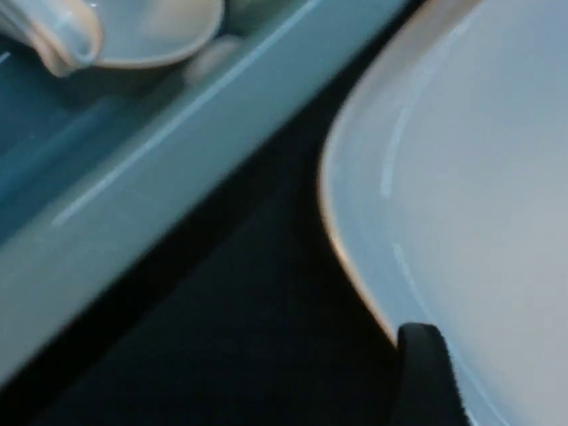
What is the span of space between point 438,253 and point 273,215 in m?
0.056

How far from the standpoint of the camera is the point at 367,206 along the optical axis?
0.184 m

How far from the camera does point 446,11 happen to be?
8.05 inches

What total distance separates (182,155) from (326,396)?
0.109 metres

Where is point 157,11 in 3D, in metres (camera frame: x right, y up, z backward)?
(-0.036, 0.058, -0.175)

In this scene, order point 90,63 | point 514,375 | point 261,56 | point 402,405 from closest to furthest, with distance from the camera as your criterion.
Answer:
point 402,405 → point 261,56 → point 90,63 → point 514,375

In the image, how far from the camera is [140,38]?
172 mm

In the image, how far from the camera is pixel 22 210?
0.547 feet

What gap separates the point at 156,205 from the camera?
97mm

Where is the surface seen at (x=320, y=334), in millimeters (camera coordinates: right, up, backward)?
(11, -37, -184)

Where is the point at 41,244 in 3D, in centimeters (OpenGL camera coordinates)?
(-3.6, -0.5, -9.2)

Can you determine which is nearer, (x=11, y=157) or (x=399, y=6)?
(x=399, y=6)

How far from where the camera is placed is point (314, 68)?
0.358ft

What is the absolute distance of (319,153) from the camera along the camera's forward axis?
0.190 m

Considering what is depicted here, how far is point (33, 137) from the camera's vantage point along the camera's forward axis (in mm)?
171

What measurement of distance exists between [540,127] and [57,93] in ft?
0.526

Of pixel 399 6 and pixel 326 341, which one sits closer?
pixel 399 6

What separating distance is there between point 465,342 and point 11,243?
0.148 m

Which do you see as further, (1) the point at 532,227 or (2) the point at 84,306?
(1) the point at 532,227

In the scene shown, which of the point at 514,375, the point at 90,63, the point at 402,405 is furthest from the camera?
the point at 514,375

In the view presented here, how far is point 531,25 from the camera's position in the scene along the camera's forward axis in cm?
21.7

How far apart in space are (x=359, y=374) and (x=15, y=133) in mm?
121

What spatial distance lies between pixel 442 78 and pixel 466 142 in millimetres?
23
